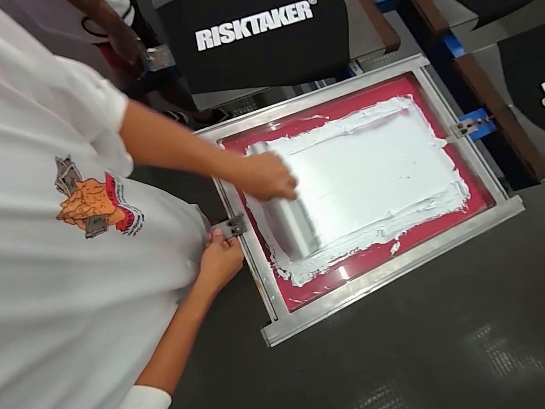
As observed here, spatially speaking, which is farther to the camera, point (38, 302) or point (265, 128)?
point (265, 128)

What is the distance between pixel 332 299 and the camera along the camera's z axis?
48.4cm

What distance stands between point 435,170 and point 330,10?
1.762 ft

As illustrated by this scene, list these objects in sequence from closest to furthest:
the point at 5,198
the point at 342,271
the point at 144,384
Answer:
the point at 5,198 < the point at 144,384 < the point at 342,271

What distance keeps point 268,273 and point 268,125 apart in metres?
0.346

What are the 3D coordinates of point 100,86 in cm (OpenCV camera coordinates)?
(-22.0, -15.1, 30.5)

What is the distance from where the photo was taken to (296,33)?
691 mm

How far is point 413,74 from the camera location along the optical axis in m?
0.638

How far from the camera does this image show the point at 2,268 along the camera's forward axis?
0.498 ft

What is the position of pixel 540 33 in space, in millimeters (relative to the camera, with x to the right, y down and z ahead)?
(827, -526, 730)

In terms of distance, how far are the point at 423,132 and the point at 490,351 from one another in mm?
1328

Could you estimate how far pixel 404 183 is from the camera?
0.582 meters

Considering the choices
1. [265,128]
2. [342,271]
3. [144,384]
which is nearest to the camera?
[144,384]

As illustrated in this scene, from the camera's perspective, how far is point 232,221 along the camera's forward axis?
1.651ft

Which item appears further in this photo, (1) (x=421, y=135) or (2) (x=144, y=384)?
(1) (x=421, y=135)

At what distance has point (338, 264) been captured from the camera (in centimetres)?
52.7

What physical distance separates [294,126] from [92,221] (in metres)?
0.490

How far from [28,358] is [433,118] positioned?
822 mm

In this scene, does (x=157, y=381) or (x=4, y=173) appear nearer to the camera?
(x=4, y=173)

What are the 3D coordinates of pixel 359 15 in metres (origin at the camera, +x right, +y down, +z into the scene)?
(0.246, -0.534, 0.672)

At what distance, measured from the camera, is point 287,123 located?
23.43 inches

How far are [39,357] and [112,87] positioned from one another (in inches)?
12.08

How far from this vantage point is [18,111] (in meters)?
0.167
